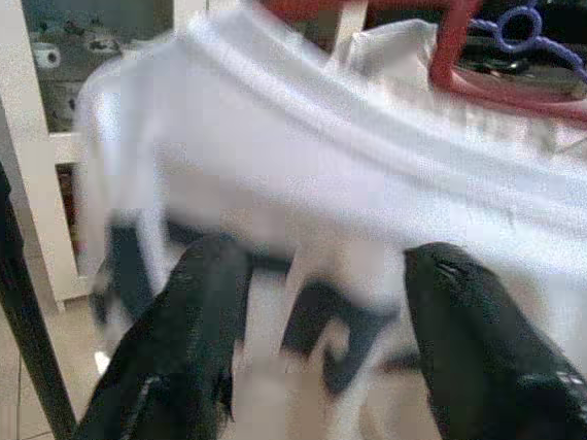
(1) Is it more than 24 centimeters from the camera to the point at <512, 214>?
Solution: nope
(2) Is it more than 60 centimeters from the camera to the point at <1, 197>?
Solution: nope
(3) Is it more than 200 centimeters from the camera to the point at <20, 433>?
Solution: nope
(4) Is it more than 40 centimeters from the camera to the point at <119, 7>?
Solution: yep
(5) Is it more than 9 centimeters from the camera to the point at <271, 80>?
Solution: yep
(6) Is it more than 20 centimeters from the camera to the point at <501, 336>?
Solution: nope
